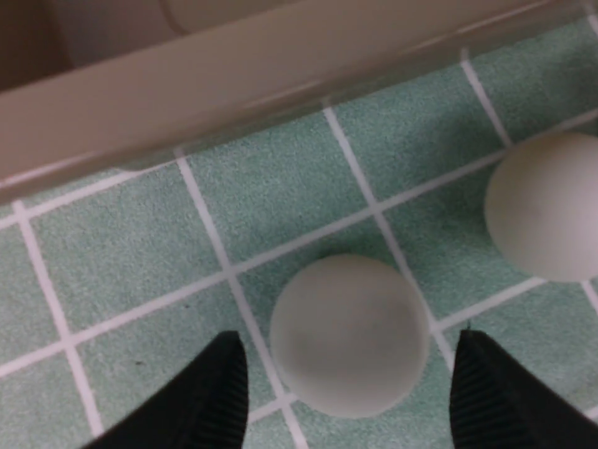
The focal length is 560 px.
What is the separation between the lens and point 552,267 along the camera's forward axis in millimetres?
140

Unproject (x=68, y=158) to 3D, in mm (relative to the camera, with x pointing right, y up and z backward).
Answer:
(-32, 9, -82)

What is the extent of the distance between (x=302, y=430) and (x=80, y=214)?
0.290 ft

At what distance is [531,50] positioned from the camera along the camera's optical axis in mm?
182

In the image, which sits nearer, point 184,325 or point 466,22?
point 466,22

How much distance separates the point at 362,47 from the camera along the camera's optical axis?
85 millimetres

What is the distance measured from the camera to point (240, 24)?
8.7 centimetres

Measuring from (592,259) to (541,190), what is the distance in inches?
0.83

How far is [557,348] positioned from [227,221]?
0.335ft

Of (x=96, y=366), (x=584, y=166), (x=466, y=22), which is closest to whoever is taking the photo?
(x=466, y=22)

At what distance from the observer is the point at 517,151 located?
0.481 feet

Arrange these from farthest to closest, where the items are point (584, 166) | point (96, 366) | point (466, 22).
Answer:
point (96, 366), point (584, 166), point (466, 22)

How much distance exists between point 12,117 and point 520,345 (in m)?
0.136

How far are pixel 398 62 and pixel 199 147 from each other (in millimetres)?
94

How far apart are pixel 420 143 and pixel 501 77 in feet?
0.119

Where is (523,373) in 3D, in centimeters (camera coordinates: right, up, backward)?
(3.8, -2.5, -9.3)

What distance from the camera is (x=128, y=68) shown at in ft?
0.279

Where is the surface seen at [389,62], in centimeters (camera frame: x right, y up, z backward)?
(1.4, 2.5, -8.7)

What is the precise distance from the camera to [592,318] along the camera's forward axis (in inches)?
6.23

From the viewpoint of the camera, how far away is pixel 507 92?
0.178 metres

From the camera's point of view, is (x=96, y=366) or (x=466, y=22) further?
(x=96, y=366)

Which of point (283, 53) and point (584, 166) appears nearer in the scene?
point (283, 53)

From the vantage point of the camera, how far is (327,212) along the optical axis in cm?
16.8
